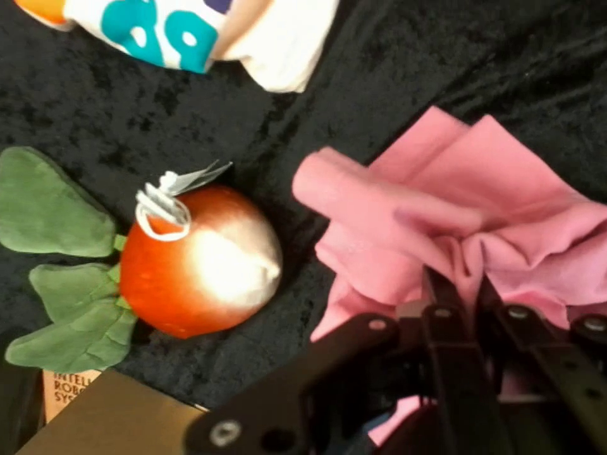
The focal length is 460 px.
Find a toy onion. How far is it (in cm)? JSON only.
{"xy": [200, 268], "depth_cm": 21.5}
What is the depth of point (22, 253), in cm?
31.0
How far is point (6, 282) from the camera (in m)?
0.32
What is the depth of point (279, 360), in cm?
30.7
